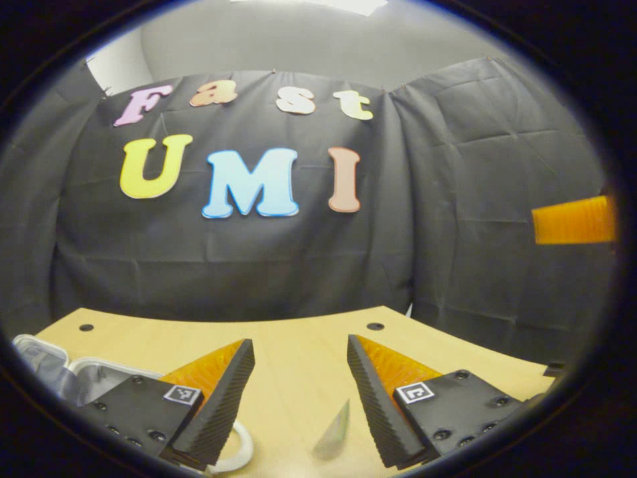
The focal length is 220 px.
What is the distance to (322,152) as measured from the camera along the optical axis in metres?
0.926

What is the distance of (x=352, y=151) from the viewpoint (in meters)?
0.968

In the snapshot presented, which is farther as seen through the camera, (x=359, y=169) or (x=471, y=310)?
(x=359, y=169)

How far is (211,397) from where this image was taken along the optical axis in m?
0.056

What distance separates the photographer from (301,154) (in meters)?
0.891

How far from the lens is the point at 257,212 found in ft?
2.688

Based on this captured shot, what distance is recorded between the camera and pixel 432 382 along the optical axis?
0.201 ft

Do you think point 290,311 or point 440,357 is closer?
point 440,357

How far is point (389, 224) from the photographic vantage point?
85.7 centimetres

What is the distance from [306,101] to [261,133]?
0.365 m

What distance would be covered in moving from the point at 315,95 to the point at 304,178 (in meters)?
0.656

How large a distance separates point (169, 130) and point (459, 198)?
135.7 centimetres

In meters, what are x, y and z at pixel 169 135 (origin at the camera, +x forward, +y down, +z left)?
(0.689, -0.555, 0.669)

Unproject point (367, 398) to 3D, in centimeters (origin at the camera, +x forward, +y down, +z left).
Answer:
(7.3, 8.6, -2.6)

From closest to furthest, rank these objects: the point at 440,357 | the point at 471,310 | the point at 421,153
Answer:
the point at 440,357
the point at 471,310
the point at 421,153

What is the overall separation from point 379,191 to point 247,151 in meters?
0.612

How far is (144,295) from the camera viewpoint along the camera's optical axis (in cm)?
61.9

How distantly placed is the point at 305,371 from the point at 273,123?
1.081 m

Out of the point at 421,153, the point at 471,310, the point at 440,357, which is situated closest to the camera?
the point at 440,357

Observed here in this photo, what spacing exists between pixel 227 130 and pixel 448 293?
4.005 ft

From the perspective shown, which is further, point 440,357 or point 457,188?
point 457,188

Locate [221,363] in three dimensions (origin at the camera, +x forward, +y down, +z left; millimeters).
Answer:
(90, 79, 53)

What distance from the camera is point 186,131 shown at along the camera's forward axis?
72.0 centimetres
